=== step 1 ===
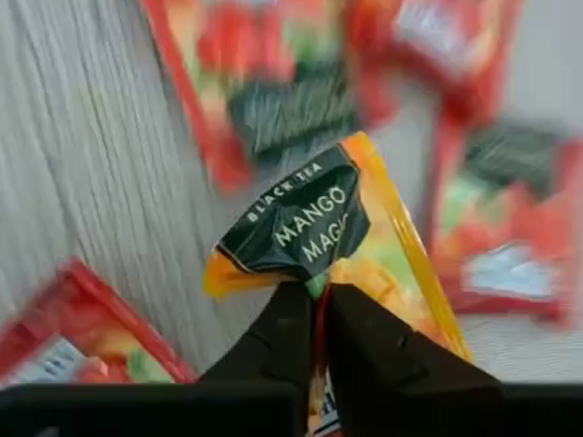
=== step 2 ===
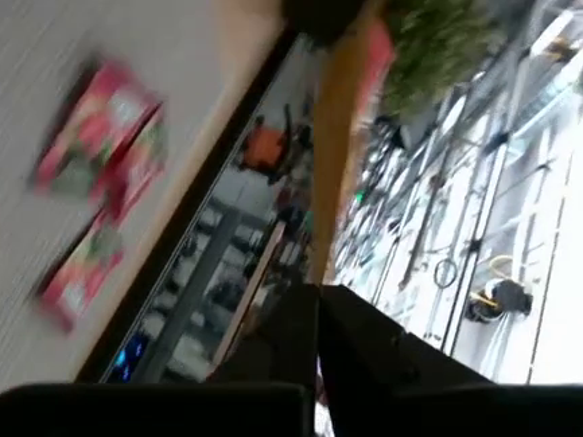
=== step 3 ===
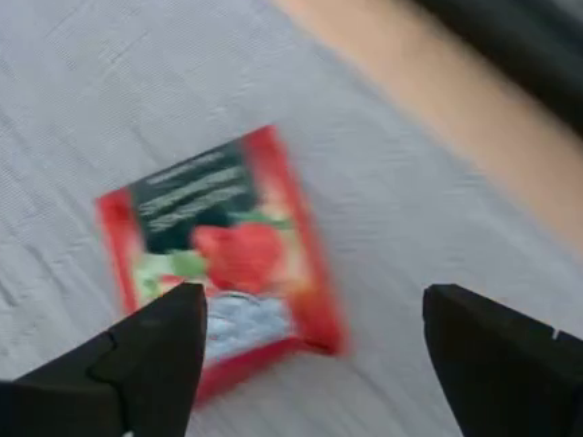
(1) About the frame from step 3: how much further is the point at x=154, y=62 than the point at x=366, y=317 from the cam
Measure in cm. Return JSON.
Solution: {"value_cm": 3.2}
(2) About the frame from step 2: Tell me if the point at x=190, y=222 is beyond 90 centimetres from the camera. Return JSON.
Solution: {"value": false}
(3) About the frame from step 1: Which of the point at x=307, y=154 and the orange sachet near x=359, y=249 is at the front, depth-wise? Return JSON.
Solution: {"value": "orange sachet near x=359, y=249"}
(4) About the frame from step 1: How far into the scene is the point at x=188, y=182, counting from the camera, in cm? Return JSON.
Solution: {"value_cm": 12.8}
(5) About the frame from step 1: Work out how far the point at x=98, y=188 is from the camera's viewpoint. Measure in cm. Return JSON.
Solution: {"value_cm": 12.0}
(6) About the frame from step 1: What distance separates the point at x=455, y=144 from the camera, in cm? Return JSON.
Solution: {"value_cm": 15.8}
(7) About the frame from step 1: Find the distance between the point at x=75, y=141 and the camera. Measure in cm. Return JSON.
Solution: {"value_cm": 11.8}
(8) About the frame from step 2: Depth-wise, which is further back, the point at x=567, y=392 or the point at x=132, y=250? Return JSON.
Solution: {"value": "point at x=132, y=250"}
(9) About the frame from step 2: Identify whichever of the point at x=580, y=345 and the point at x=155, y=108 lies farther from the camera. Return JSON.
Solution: {"value": "point at x=580, y=345"}
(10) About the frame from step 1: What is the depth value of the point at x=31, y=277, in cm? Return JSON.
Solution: {"value_cm": 11.3}
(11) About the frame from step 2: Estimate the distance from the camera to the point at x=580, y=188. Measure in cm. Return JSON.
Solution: {"value_cm": 368.5}
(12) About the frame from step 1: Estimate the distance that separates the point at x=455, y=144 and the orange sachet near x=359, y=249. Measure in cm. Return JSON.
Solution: {"value_cm": 7.3}
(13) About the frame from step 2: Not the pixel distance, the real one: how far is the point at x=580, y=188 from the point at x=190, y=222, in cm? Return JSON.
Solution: {"value_cm": 409.9}
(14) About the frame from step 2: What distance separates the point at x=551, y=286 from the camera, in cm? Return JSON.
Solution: {"value_cm": 344.3}
